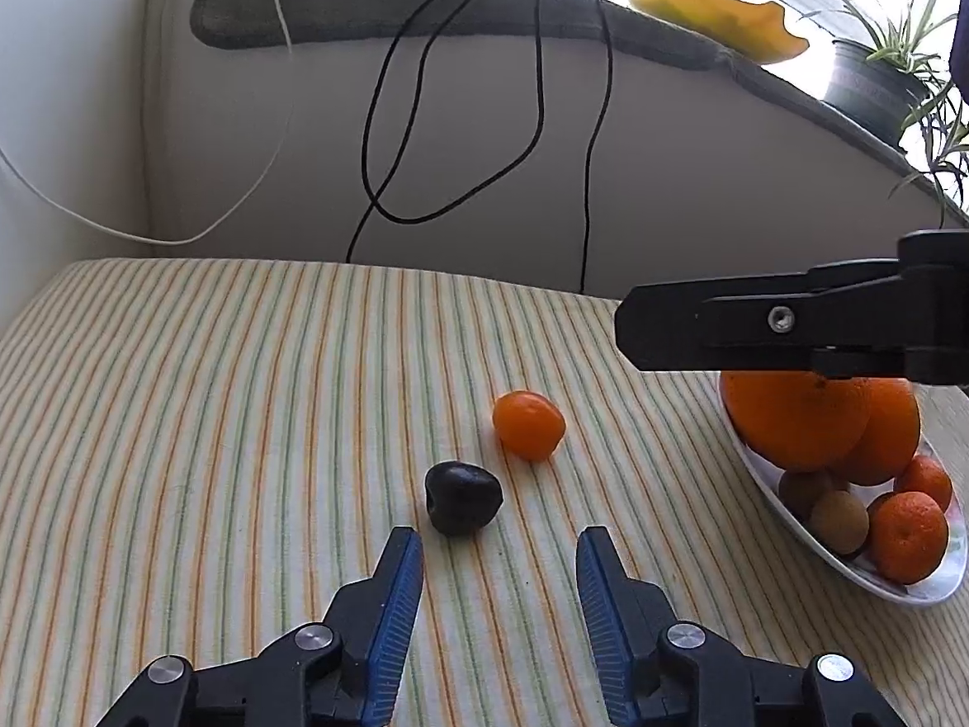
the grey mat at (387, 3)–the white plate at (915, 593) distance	47.3cm.
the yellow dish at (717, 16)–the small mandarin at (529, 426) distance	41.9cm.
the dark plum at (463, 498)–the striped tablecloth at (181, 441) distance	11.0cm.
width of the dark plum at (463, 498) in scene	2.6cm.
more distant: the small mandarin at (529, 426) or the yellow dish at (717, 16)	The yellow dish.
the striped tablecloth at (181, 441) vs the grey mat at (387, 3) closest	The striped tablecloth.
